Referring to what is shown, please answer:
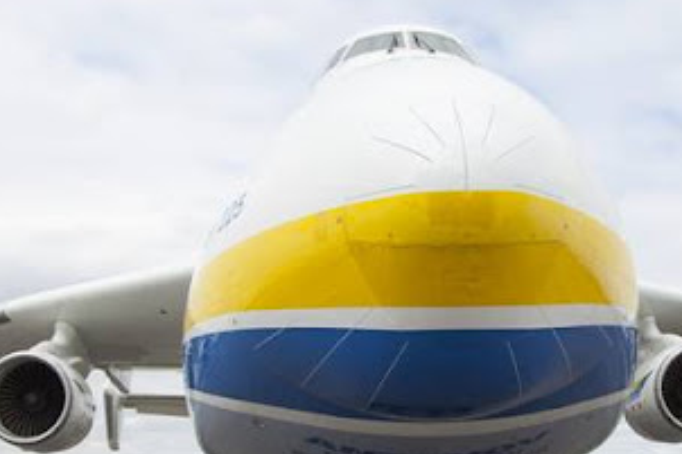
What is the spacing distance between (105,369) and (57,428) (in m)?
3.89

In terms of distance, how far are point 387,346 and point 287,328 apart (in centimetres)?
69

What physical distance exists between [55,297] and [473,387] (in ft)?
28.1

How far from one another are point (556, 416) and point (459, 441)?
0.63 meters

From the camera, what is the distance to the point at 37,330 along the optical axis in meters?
14.1

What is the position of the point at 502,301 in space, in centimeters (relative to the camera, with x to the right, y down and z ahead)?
(88, 41, 600)

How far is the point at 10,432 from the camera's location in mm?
11893

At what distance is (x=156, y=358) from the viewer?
15346 mm

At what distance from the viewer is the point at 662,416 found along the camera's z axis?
33.3 feet

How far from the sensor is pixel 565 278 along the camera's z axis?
6244 mm

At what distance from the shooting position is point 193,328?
8.22 m

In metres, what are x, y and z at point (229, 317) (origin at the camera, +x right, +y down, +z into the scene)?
(-0.72, 0.58, 7.09)

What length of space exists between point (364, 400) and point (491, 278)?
1069mm

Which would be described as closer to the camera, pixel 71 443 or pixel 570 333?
pixel 570 333

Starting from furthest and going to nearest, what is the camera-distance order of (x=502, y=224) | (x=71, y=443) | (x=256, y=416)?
(x=71, y=443) > (x=256, y=416) > (x=502, y=224)

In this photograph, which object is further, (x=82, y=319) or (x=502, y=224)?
(x=82, y=319)

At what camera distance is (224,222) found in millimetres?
7828

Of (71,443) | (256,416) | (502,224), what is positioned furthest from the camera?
(71,443)

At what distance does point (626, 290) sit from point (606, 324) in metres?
0.47

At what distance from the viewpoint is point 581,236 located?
6.42m

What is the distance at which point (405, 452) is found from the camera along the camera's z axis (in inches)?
266

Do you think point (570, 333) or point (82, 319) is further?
point (82, 319)

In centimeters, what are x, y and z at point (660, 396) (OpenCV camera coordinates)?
(295, 156, 1012)
